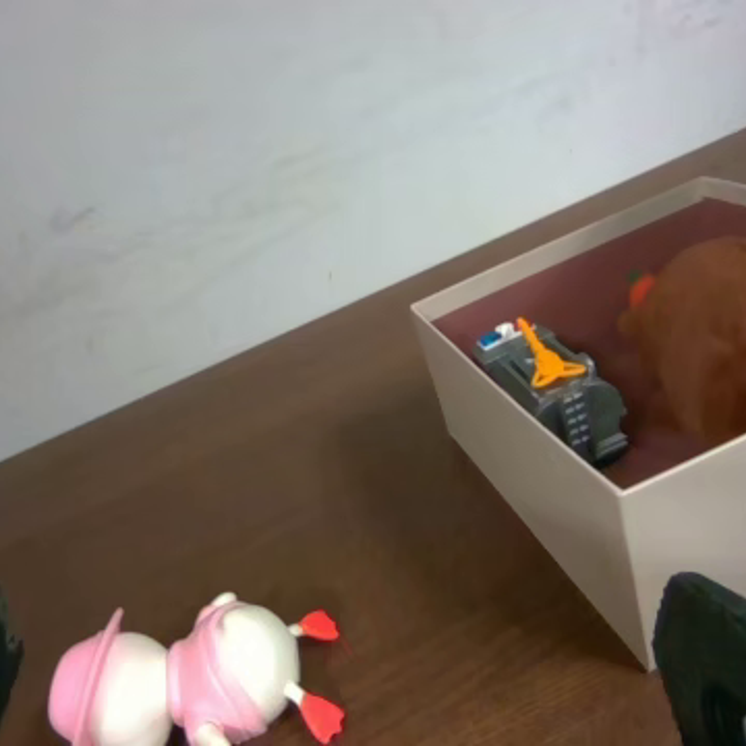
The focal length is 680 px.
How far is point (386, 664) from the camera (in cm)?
29.5
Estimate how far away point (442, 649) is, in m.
0.292
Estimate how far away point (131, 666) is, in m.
0.283
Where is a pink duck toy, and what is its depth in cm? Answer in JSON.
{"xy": [212, 686], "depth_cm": 26.9}
